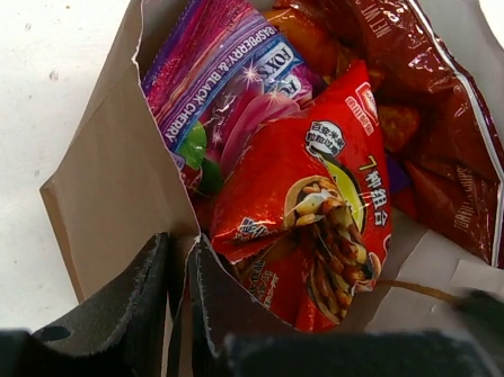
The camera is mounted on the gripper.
How far forward until the jaws are level with the purple-pink packet seen at (223, 59)? Roughly is fine. Say it as you would aloud.
Answer:
nine centimetres
In the left-right direction, how far is the purple-pink packet seen at (223, 59) from the fingers? Roughly is fine. Say it as you would aloud.
Answer:
right two centimetres
